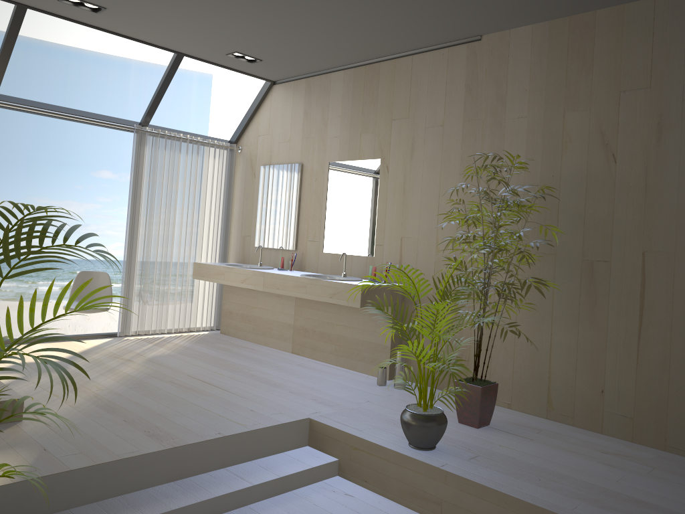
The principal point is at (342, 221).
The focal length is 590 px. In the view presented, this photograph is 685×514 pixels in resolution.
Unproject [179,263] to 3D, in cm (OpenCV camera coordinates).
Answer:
(-171, 44, 622)

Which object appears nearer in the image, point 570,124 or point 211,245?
point 570,124

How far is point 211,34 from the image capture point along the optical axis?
4.97 m

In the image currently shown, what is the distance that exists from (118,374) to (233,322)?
2001mm

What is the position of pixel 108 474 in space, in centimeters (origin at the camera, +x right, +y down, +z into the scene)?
(-109, 117, 275)

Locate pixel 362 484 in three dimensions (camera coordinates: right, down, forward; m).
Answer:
(0.11, 1.47, 3.31)

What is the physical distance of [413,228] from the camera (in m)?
4.89

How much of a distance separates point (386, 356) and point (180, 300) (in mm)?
2483

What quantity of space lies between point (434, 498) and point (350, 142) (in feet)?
10.8

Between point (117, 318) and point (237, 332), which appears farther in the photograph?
point (117, 318)

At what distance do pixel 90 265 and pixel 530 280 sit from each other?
1379 centimetres

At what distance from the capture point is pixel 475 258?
3.41 m

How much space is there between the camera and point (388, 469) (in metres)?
3.20

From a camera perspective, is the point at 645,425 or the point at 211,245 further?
the point at 211,245

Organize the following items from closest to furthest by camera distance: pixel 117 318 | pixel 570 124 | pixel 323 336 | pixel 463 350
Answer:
pixel 570 124 → pixel 463 350 → pixel 323 336 → pixel 117 318

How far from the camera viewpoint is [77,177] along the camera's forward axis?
15044mm

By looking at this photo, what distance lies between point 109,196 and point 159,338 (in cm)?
1057

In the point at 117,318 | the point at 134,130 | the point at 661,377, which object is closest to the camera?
the point at 661,377

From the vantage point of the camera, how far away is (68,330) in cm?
1495

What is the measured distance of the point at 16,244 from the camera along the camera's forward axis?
1.86 meters

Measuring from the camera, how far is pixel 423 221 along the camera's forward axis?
4834 mm

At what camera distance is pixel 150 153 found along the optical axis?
19.5 ft

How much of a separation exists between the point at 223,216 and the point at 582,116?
397cm
